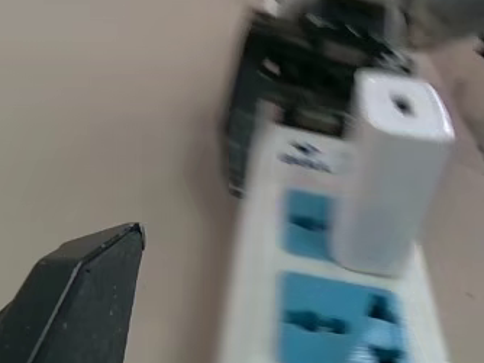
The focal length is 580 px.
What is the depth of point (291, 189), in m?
0.18
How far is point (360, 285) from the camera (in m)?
0.15
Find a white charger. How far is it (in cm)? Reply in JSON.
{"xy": [391, 174], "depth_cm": 14.0}
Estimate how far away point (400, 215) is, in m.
0.15
